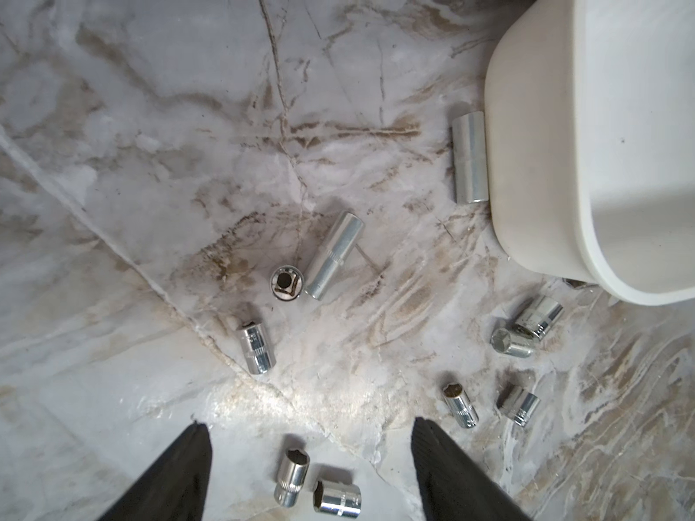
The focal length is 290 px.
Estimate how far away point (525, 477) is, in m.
0.22
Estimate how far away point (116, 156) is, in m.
0.15
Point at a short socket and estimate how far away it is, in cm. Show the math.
Position in the image: (257, 350)
Endpoints: (248, 322), (264, 372)
Size in pixels = √((264 − 248)² + (372 − 322)²) = 52 px
Real size ≈ 2.6 cm
Distance = focal length × real size ÷ size in pixels = 290 × 2.6 ÷ 52 = 14.5 cm
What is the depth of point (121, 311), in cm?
15.3
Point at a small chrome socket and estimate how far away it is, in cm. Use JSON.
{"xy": [457, 400], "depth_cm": 18.3}
